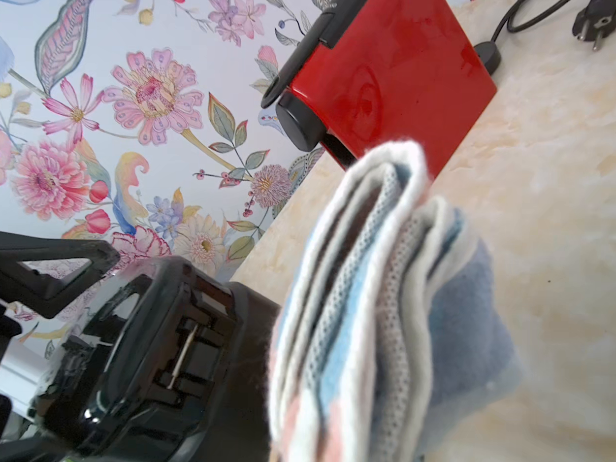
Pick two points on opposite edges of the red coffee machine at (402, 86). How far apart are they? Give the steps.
Physical size: about 21.1 cm
Opposite edges: (314, 22), (466, 133)
Apparent size = sqrt((466 - 314)^2 + (133 - 22)^2) = 188 px
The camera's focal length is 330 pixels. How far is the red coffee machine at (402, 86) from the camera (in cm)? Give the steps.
Distance = focal length * physical size / apparent size = 330 * 21.1 / 188 = 37.0 cm
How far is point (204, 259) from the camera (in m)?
0.713
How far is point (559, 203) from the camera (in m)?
0.285
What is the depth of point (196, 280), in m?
0.170
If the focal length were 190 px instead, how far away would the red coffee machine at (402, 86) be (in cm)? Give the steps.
Distance = focal length * physical size / apparent size = 190 * 21.1 / 188 = 21.3 cm
